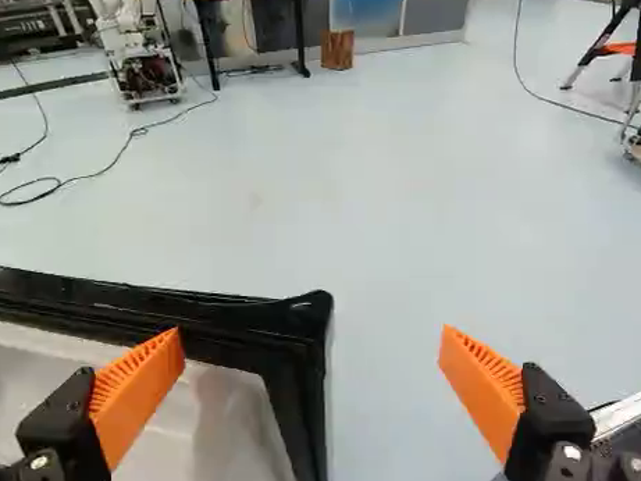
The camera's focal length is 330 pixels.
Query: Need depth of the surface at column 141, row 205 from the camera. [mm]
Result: 1705 millimeters
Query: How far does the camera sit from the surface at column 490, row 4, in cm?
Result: 625.4 centimeters
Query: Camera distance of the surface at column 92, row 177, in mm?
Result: 1946 millimeters
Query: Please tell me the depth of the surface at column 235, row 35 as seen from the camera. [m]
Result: 3.376 meters
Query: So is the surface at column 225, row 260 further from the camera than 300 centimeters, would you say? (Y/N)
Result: N
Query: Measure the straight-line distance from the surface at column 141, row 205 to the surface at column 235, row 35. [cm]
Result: 249.0 centimeters
